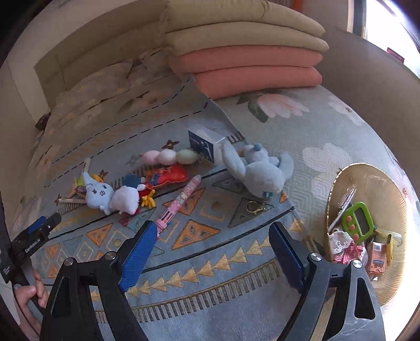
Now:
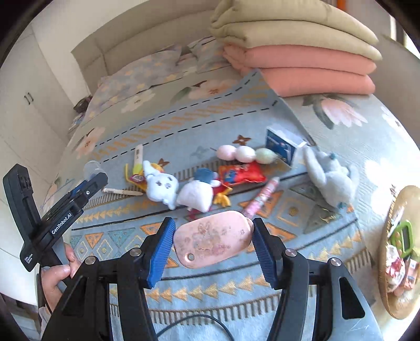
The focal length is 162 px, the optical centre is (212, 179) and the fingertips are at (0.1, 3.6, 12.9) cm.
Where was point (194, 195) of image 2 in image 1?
[121, 199]
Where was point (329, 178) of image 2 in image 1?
[249, 169]
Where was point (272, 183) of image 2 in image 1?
[192, 181]
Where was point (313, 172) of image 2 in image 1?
[231, 166]
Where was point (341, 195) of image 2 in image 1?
[263, 184]
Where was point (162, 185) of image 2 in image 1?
[98, 193]
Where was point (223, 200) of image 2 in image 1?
[149, 202]
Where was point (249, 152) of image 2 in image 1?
[170, 154]
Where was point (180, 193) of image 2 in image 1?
[112, 199]
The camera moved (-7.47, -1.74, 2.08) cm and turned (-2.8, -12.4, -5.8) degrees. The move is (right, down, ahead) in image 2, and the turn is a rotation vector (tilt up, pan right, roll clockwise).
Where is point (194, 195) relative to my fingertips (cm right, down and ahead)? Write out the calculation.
Match in image 1: (121, 199)
Lens distortion: too large to triangulate
Depth by eye ≈ 26.2 cm
Right of the camera ≈ -3.1 cm
Down from the camera ≈ 2.6 cm
Offset = (right, down, depth) - fingertips = (-3.1, 2.6, 26.2) - (0.1, 3.6, 12.9) = (-3.2, -1.0, 13.3) cm
If I closed now, would that point be between the fingertips? no
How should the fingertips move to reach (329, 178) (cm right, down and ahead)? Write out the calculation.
Match in image 1: (249, 169)
Lens distortion: too large to triangulate
Depth by eye ≈ 20.9 cm
Right of the camera ≈ 18.6 cm
Down from the camera ≈ -0.2 cm
Offset = (right, down, depth) - fingertips = (18.6, -0.2, 20.9) - (0.1, 3.6, 12.9) = (18.5, -3.8, 8.0) cm
If I closed now, would that point be between the fingertips? no
